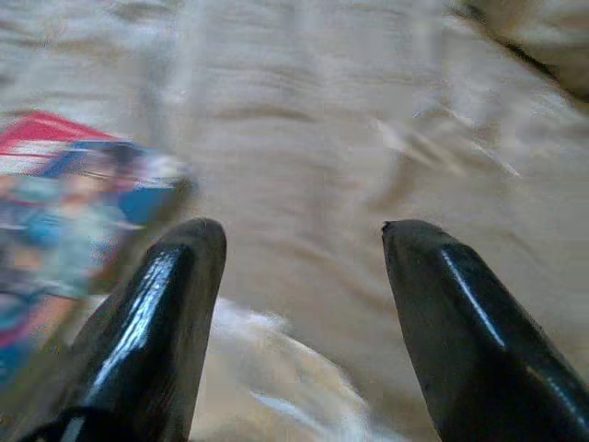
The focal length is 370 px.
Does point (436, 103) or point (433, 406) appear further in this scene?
point (436, 103)

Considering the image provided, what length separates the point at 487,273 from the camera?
0.067m

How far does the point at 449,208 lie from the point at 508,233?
4.2 cm

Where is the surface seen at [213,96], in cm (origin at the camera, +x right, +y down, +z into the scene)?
(-6.7, -10.2, 31.6)

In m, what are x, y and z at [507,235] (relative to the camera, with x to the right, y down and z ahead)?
(0.148, 0.013, 0.253)

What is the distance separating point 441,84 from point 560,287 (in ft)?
0.693

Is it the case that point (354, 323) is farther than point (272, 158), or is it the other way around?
point (272, 158)

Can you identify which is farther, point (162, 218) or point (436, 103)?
point (436, 103)

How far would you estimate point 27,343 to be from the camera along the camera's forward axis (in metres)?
0.177

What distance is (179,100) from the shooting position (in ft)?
1.010

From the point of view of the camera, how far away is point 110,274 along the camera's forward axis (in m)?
0.206

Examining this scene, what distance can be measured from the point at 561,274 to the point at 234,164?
0.232 meters

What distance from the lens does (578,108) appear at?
1.132 ft

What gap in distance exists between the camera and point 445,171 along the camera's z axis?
28.4cm

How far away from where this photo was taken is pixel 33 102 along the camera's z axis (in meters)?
0.291

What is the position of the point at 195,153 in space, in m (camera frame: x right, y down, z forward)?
(-0.071, -0.046, 0.274)

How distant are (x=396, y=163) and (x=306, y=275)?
122 mm

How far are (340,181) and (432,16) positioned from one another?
0.287 metres

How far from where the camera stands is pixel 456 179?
281 mm

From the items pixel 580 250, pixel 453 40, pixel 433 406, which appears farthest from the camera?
pixel 453 40

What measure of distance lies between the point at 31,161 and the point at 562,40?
0.471m

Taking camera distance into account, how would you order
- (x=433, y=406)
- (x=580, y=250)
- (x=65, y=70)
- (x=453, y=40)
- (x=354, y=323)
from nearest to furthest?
1. (x=433, y=406)
2. (x=354, y=323)
3. (x=580, y=250)
4. (x=65, y=70)
5. (x=453, y=40)

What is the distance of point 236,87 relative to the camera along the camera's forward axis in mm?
325
